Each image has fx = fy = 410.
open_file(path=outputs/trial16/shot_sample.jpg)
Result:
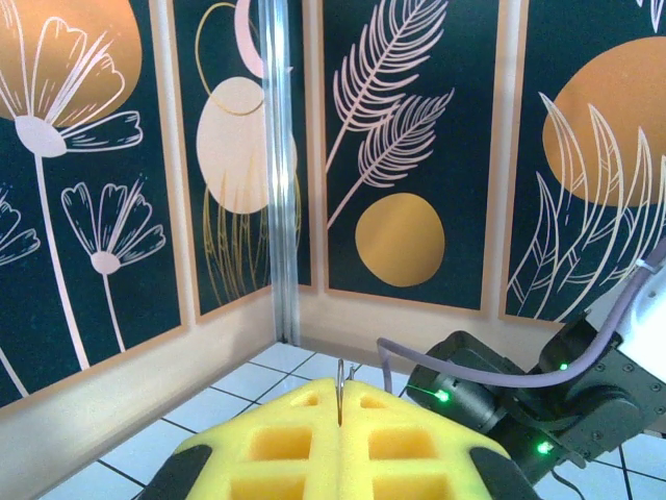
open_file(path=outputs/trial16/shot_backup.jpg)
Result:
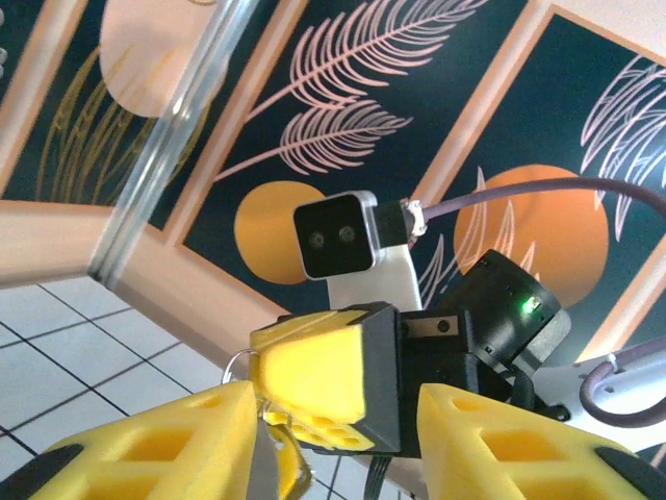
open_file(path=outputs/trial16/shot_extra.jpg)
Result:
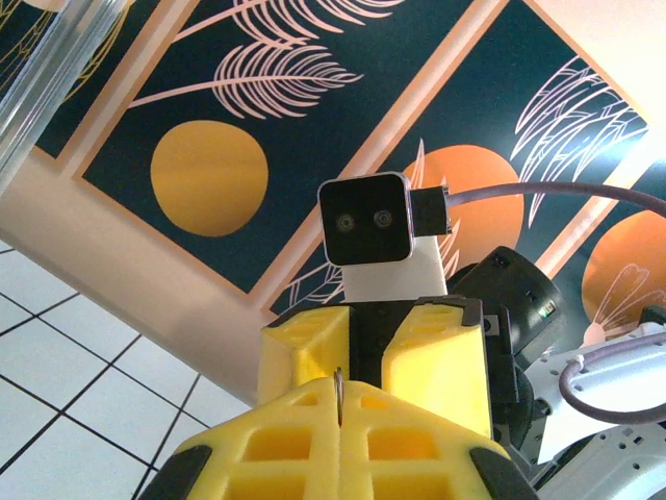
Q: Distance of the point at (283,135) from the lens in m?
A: 0.625 m
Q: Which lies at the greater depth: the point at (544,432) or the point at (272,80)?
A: The point at (272,80)
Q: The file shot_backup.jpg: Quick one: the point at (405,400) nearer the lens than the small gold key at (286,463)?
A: No
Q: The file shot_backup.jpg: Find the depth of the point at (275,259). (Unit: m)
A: 0.710 m
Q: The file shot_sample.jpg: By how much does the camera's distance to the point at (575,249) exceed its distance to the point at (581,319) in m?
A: 0.317 m
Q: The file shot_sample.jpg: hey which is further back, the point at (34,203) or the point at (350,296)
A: The point at (350,296)
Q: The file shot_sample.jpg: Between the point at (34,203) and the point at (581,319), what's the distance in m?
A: 0.573 m
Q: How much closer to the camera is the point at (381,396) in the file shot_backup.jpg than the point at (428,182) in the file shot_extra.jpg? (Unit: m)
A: 0.499 m
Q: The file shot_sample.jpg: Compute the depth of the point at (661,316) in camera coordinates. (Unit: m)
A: 0.269 m
